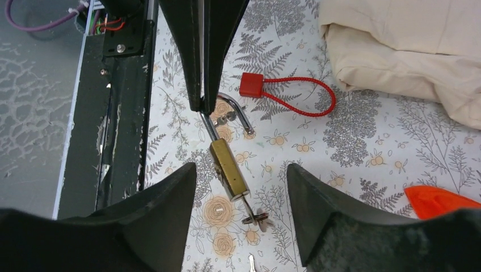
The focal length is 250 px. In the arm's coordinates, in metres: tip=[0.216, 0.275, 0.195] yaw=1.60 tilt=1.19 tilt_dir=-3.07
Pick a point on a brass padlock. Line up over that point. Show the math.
Brass padlock: at (227, 170)
Going straight down, the gripper lands at: (241, 168)
Offset right in the image ~ -0.004 m
Offset up in the image ~ -0.005 m
Image right, in the arm's axes = (cos(yaw), sin(yaw)) = (cos(1.60), sin(1.60)) = (-0.029, 1.000)
Image up, in the arm's axes = (-sin(yaw), cos(yaw)) = (-1.000, -0.029)
Move = offset right * image right + offset up * image up = -0.004 * (-0.029, 1.000) + (-0.005) * (-1.000, -0.029) = (0.005, -0.004) m
New position = tip + move = (0.216, 0.275) + (0.005, -0.004) = (0.221, 0.271) m
Length of the move = sqrt(0.005**2 + (-0.004)**2) = 0.006 m
Lined up already (within 0.02 m)? 0.006 < 0.02, so yes
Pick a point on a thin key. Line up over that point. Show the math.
Thin key: at (251, 256)
Going straight down, the gripper lands at: (241, 168)
Offset right in the image ~ -0.010 m, after correcting for the viewing angle (in raw pixels, the point is right of the landing spot)
Offset up in the image ~ -0.076 m
Image right, in the arm's axes = (cos(yaw), sin(yaw)) = (cos(1.60), sin(1.60)) = (-0.029, 1.000)
Image up, in the arm's axes = (-sin(yaw), cos(yaw)) = (-1.000, -0.029)
Move = offset right * image right + offset up * image up = -0.010 * (-0.029, 1.000) + (-0.076) * (-1.000, -0.029) = (0.076, -0.008) m
New position = tip + move = (0.216, 0.275) + (0.076, -0.008) = (0.292, 0.267) m
Length of the move = sqrt(0.076**2 + (-0.008)**2) = 0.076 m
Lined up already (within 0.02 m)? 0.076 >= 0.02, so no
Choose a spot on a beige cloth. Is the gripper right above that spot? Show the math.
Beige cloth: at (405, 42)
Going straight down, the gripper lands at: (241, 168)
Offset right in the image ~ 0.196 m
Offset up in the image ~ 0.185 m
Image right, in the arm's axes = (cos(yaw), sin(yaw)) = (cos(1.60), sin(1.60)) = (-0.029, 1.000)
Image up, in the arm's axes = (-sin(yaw), cos(yaw)) = (-1.000, -0.029)
Move = offset right * image right + offset up * image up = 0.196 * (-0.029, 1.000) + 0.185 * (-1.000, -0.029) = (-0.191, 0.191) m
New position = tip + move = (0.216, 0.275) + (-0.191, 0.191) = (0.025, 0.466) m
Length of the move = sqrt((-0.191)**2 + 0.191**2) = 0.270 m
Lined up (within 0.02 m)? 0.270 >= 0.02, so no
